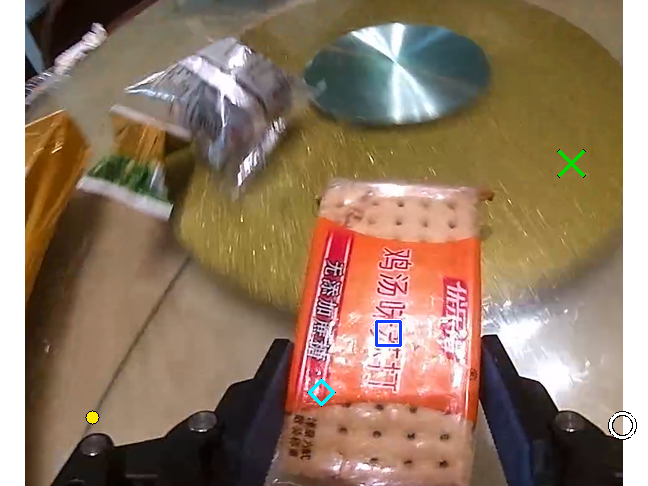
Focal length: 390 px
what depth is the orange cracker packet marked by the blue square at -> About 10.2 centimetres.
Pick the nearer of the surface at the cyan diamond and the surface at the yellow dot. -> The surface at the cyan diamond.
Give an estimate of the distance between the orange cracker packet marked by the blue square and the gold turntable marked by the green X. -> About 13.3 centimetres.
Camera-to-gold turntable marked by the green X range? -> About 15.8 centimetres.
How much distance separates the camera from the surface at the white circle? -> About 10.7 centimetres.
